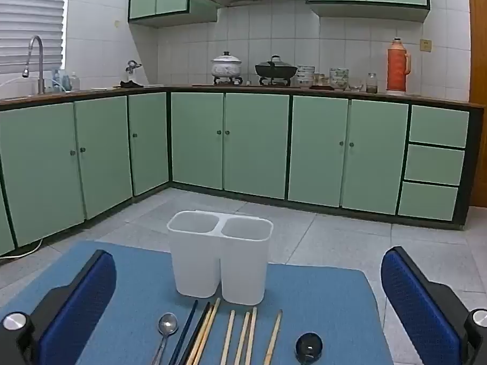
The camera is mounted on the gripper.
Width across the white twin-cup holder, please. Report lengths in mm. A rough figure will do. 141 mm
How far is the metal spoon near 167,326 from where the picture was taken, in mm? A rough figure will do. 404 mm
